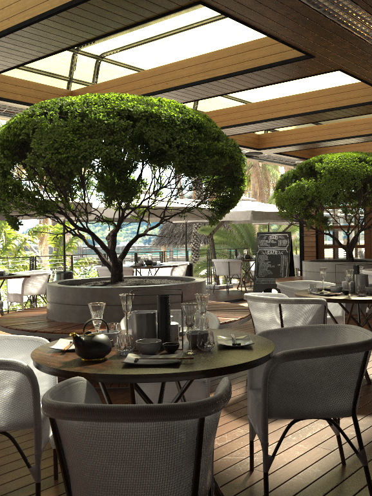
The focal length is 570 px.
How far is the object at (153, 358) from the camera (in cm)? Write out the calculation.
Edge pixels: (124, 359), (192, 359)
Real size ≈ 28.8 cm
Apparent size = 192 - 124 = 68 px
Depth = focal length × real size / apparent size = 570 × 28.8 / 68 = 241.4 cm
